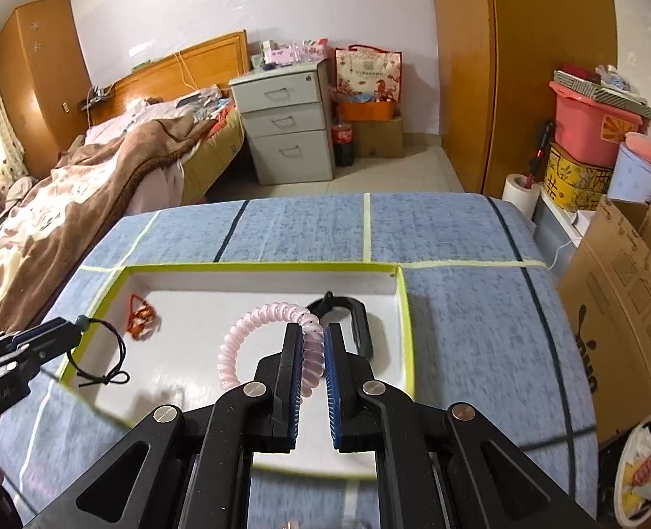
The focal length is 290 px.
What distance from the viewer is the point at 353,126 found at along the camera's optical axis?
4.470 feet

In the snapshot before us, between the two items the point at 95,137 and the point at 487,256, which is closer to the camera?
the point at 487,256

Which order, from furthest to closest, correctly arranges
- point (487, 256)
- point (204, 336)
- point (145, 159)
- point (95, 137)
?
1. point (95, 137)
2. point (145, 159)
3. point (487, 256)
4. point (204, 336)

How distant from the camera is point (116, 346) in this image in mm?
219

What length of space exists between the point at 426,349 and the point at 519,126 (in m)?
0.901

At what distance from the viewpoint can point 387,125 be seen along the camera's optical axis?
134.8 centimetres

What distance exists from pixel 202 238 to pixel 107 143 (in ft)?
5.072

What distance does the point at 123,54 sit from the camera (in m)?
1.257

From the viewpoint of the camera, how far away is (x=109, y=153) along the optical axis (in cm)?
101.6

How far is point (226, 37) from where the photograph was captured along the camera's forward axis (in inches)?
45.94

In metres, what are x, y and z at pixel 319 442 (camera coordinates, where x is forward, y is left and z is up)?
(0.156, 0.003, -0.111)

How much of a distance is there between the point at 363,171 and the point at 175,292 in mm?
1286

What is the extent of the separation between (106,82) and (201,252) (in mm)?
2335

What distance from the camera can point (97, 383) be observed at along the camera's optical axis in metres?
0.184

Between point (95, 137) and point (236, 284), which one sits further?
point (95, 137)

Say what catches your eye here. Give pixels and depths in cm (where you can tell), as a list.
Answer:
- pale pink spiral hair tie [261, 320]
- black wristband [360, 325]: 19.5 cm
- red knotted charm [143, 318]: 22.9 cm
- cord [99, 363]

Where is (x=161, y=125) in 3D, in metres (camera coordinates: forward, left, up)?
(0.987, 0.692, 0.595)

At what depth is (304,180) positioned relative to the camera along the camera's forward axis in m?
1.374
